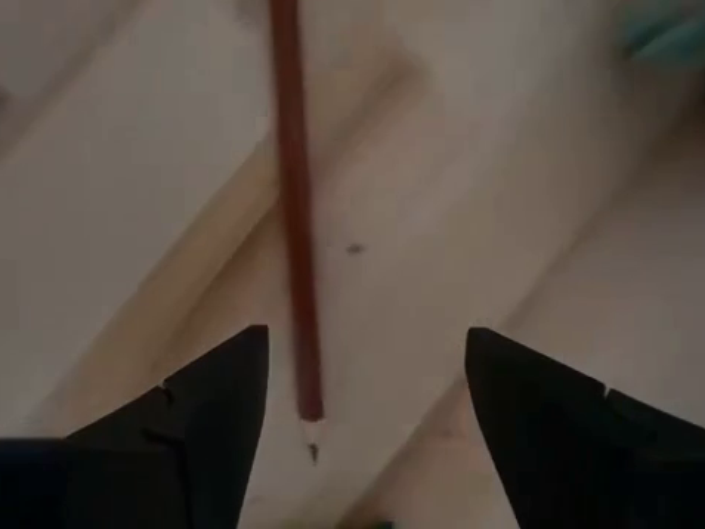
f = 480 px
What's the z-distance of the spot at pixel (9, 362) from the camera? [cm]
11.6

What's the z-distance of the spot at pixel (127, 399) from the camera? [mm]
126

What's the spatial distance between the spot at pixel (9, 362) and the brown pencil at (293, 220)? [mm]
81

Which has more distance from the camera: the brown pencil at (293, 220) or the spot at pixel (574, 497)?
brown pencil at (293, 220)

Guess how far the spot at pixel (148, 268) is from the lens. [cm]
12.2

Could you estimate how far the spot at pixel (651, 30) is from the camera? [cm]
14.8

